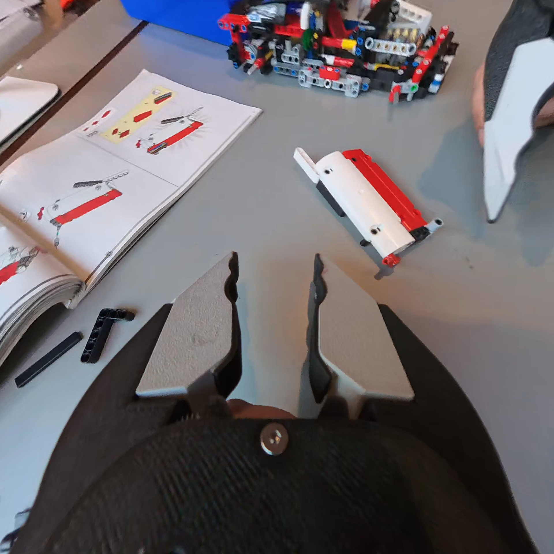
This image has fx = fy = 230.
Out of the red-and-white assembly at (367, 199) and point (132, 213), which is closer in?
The red-and-white assembly at (367, 199)
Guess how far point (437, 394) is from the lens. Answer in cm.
6.2 cm
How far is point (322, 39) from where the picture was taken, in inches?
10.2 in
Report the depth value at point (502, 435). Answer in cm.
12.7 cm
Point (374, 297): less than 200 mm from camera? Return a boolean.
True
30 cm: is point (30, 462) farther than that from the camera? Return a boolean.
False
